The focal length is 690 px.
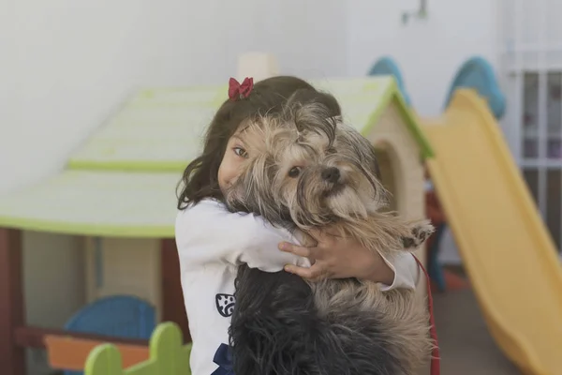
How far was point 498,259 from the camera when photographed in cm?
309

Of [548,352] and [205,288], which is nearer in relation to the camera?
[205,288]

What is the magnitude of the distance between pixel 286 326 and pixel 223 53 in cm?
281

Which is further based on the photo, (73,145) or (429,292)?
(73,145)

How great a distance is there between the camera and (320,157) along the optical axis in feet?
3.49

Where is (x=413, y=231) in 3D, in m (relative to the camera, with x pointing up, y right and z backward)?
(-0.07, 0.23, -1.18)

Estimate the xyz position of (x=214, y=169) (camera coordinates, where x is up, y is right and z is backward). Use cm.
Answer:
(4, -13, -135)

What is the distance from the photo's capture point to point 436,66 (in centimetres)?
486

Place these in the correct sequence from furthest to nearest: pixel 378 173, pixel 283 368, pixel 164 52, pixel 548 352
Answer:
pixel 164 52
pixel 548 352
pixel 378 173
pixel 283 368

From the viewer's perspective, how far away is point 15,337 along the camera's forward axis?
2.20 meters

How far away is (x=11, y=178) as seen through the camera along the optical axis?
7.93 feet

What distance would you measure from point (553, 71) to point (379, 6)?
1.30 metres

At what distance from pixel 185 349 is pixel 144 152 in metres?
0.94

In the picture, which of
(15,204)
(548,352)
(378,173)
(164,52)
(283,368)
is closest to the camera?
(283,368)

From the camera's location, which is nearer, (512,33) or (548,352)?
(548,352)

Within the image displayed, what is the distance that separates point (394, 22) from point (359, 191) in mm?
4147

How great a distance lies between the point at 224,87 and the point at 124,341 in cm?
117

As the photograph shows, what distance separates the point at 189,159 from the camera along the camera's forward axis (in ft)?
7.91

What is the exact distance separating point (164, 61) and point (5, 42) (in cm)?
95

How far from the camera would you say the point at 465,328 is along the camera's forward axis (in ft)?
10.8

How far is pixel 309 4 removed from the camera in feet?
15.4

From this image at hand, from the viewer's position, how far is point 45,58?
8.34 ft

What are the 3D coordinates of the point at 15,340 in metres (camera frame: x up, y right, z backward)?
(-0.49, -0.85, -2.20)
